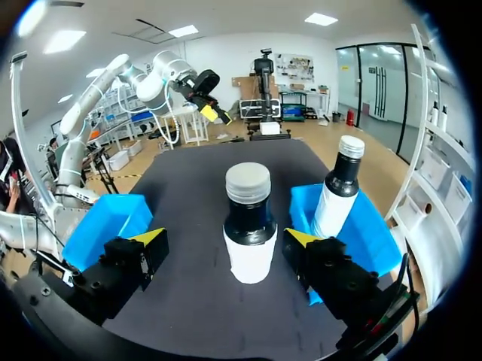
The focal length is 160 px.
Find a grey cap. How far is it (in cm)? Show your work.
Position in the image: (248, 180)
Edge pixels: (226, 183), (270, 183)
Apparent size = 270 - 226 = 44 px
True size ≈ 3.8 cm
Distance = focal length * true size / apparent size = 160 * 3.8 / 44 = 13.8 cm
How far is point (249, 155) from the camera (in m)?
0.602
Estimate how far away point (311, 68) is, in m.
3.295
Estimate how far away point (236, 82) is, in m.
3.575
